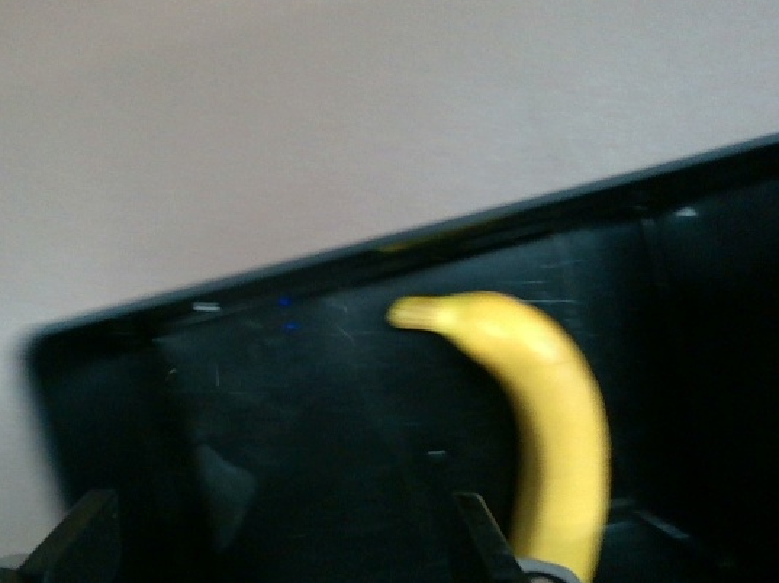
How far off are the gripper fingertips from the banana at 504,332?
Close to 6.0 in.

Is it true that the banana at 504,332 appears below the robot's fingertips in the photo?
No.

